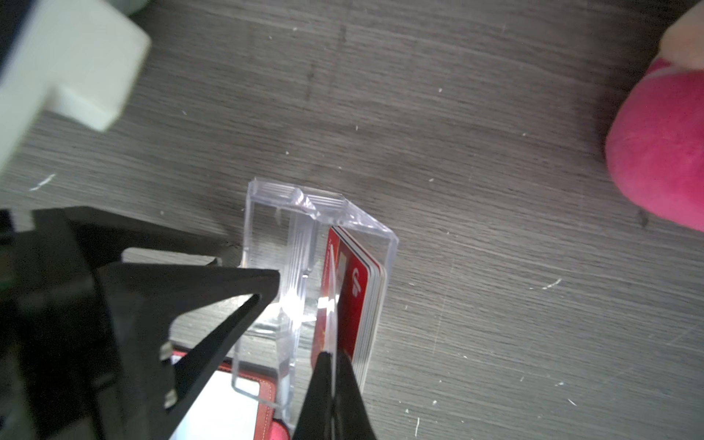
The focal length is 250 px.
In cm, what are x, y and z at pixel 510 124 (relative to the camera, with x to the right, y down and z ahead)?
(9.8, -5.2, 14.0)

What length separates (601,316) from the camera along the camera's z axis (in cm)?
15.9

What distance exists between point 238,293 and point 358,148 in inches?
3.87

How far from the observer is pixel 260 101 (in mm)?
146

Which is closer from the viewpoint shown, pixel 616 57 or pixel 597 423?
pixel 616 57

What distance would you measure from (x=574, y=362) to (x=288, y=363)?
0.20m

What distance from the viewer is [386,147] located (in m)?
0.15

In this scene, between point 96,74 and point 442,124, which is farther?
point 442,124

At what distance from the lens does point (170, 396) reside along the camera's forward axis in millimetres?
89

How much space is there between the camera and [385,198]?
0.502 feet

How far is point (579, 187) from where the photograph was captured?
0.472 ft

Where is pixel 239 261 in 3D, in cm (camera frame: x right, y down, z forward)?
(-6.6, 2.5, 16.6)

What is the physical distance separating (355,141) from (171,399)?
0.14 m

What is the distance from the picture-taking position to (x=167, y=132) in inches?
6.03

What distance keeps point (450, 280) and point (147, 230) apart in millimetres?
173

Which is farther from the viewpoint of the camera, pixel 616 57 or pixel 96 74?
pixel 616 57

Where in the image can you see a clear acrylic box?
[281,235]

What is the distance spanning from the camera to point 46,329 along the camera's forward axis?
6.8 cm
